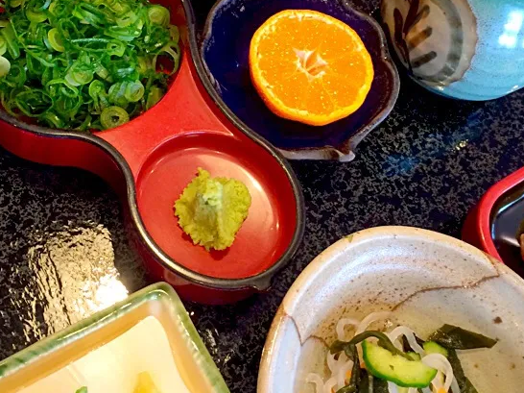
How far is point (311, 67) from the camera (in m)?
0.398
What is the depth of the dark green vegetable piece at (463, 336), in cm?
35.4
